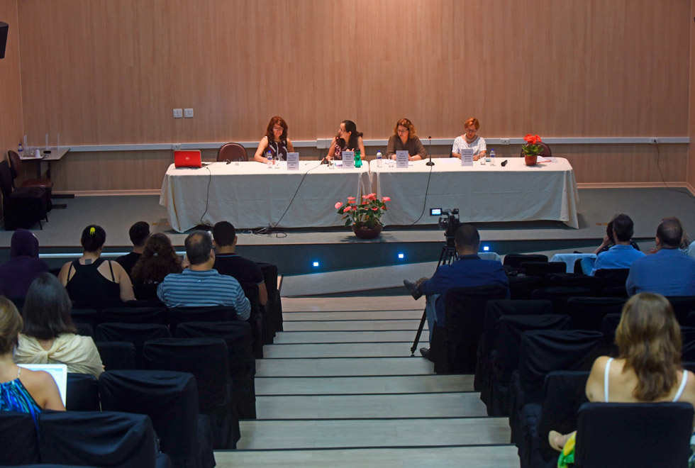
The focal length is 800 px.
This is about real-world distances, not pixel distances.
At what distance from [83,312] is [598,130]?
7677 mm

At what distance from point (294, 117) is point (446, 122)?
1884 mm

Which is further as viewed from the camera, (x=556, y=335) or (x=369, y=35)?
(x=369, y=35)

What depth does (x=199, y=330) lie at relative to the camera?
3.56 m

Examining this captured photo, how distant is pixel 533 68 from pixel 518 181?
7.79ft

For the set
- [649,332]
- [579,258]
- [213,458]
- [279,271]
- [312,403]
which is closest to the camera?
[649,332]

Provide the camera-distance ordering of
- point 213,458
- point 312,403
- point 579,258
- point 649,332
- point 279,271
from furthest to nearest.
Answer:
point 279,271, point 579,258, point 312,403, point 213,458, point 649,332

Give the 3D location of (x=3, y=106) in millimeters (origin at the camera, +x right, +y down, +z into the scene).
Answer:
(-3944, -1458, 9164)

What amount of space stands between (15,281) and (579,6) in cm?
759

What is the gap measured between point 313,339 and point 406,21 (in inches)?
221

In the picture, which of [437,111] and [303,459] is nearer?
[303,459]

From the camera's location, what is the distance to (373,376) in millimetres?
4387

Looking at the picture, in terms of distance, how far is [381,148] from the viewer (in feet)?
33.0

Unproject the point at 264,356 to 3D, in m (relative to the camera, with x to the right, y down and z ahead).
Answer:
(-0.51, 0.75, 4.92)

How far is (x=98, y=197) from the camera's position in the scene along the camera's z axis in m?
9.99

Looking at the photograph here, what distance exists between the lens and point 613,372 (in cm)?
253

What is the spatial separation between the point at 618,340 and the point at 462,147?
676cm

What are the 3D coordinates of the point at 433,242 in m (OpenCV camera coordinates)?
(0.80, 0.08, 7.45)

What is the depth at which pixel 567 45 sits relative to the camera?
974 cm

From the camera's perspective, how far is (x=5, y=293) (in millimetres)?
4543

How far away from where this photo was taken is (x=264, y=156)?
9547 mm

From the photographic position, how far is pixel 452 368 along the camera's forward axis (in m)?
4.49

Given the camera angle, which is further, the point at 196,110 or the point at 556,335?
the point at 196,110
